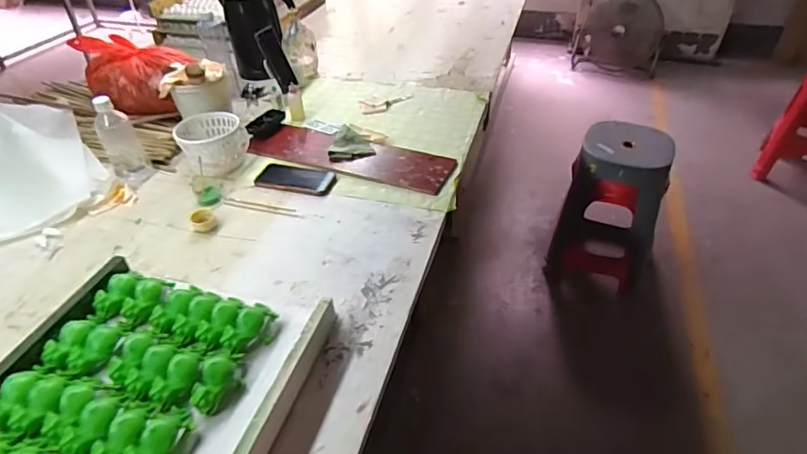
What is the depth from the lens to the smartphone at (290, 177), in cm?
107.5
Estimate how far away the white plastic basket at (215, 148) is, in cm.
110.8
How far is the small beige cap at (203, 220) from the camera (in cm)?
96.6
